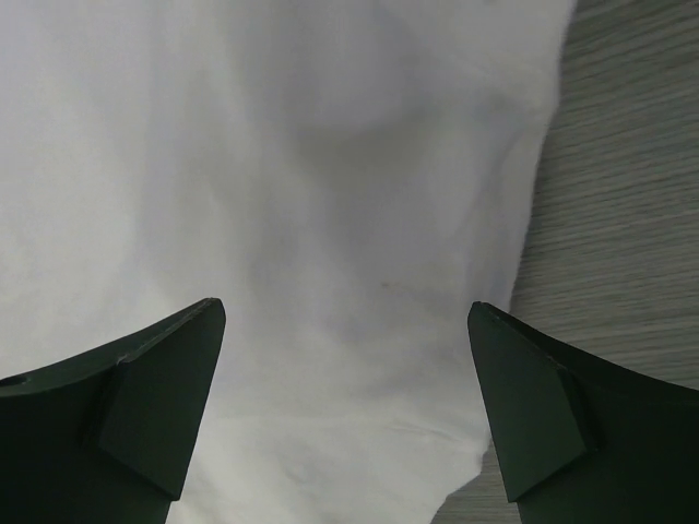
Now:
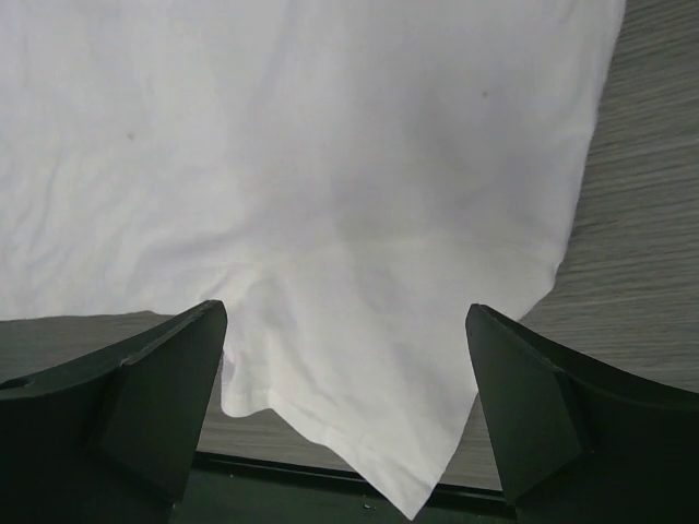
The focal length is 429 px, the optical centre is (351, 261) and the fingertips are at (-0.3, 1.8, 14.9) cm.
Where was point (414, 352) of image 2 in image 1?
[347, 516]
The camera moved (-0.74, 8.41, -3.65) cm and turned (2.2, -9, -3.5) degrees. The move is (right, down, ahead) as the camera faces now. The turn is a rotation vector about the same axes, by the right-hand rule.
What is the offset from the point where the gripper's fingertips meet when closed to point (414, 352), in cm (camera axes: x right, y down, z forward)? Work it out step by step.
Same point in image 1: (347, 516)
Lens distortion: small
Corrected for the turn = (347, 516) rotated by (-2.2, 9, 3.5) degrees = (399, 542)
Disparity in y = 542 - 352 = 190 px
Pixels from centre = 542 - 261 = 281 px
Depth = (focal length · move down - pixels from centre · move ahead) / disparity = (429 · 8.41 - 281 · (-3.65)) / 190 = (3607.89 - (-1025.65)) / 190 = 4633.54 / 190 = 24.4 cm
Right of the camera = (x - centre x) · depth / focal length = (414 - 351) · 24.4 / 429 = 3.6 cm
Down from the camera = (y - centre y) · depth / focal length = (352 - 261) · 24.4 / 429 = 5.2 cm
From the fingertips = (right, down, depth) - fingertips = (3.6, 5.2, 24.4) - (-0.3, 1.8, 14.9) = (3.9, 3.4, 9.5) cm
Between the fingers? no
